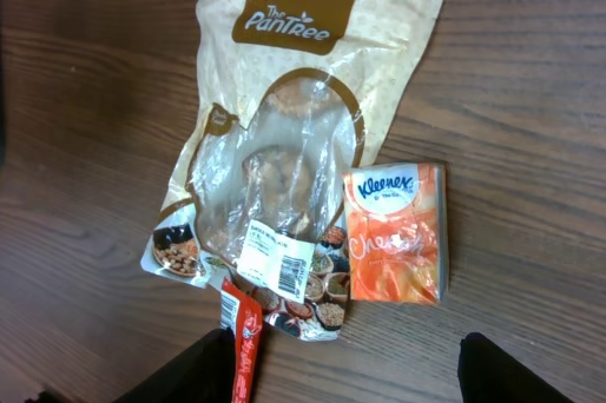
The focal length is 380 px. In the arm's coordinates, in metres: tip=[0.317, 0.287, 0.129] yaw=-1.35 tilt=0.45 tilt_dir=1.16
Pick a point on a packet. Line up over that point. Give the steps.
Packet: pixel (396, 222)
Going straight down, the gripper lands at: (430, 245)
Offset right in the image ≈ -0.018 m
Offset up in the image ≈ 0.011 m
Image right, in the arm's axes = (cos(yaw), sin(yaw)) = (cos(-1.35), sin(-1.35)) = (0.219, -0.976)
Image up, in the arm's axes = (-sin(yaw), cos(yaw)) = (0.976, 0.219)
Move = offset right × image right + offset up × image up = -0.018 × (0.219, -0.976) + 0.011 × (0.976, 0.219) = (0.007, 0.020) m
Target = tip + move = (0.317, 0.287) + (0.007, 0.020) = (0.324, 0.307) m
Distance to move = √(0.007² + 0.020²) = 0.021 m
Already lined up (within 0.02 m)? 0.021 ≥ 0.02, so no
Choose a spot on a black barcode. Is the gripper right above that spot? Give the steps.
Black barcode: pixel (291, 266)
Going straight down, the gripper lands at: (430, 245)
Offset right in the image ≈ -0.082 m
Offset up in the image ≈ -0.022 m
Image right, in the arm's axes = (cos(yaw), sin(yaw)) = (cos(-1.35), sin(-1.35)) = (0.219, -0.976)
Image up, in the arm's axes = (-sin(yaw), cos(yaw)) = (0.976, 0.219)
Move = offset right × image right + offset up × image up = -0.082 × (0.219, -0.976) + (-0.022) × (0.976, 0.219) = (-0.039, 0.075) m
Target = tip + move = (0.317, 0.287) + (-0.039, 0.075) = (0.278, 0.362) m
Distance to move = √((-0.039)² + 0.075²) = 0.085 m
Lined up (within 0.02 m)? 0.085 ≥ 0.02, so no
